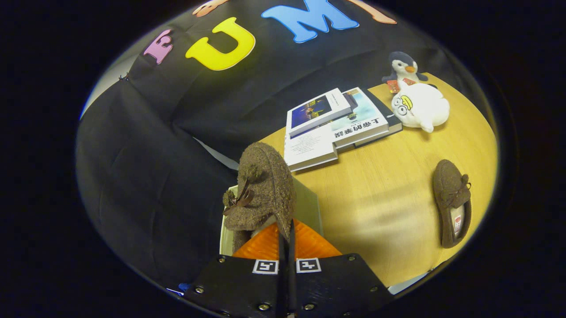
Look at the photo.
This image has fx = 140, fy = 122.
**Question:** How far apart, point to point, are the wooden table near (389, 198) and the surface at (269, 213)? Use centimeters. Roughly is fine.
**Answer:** About 29 cm apart.

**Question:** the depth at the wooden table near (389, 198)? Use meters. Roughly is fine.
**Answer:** 0.27 m or so.

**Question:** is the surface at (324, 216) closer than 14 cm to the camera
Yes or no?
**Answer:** No

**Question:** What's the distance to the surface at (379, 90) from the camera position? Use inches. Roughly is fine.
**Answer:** Looks like 18 in.

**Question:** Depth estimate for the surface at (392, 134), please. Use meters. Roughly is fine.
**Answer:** Maybe 0.34 m.

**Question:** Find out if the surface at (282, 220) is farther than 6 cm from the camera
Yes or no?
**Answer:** Yes

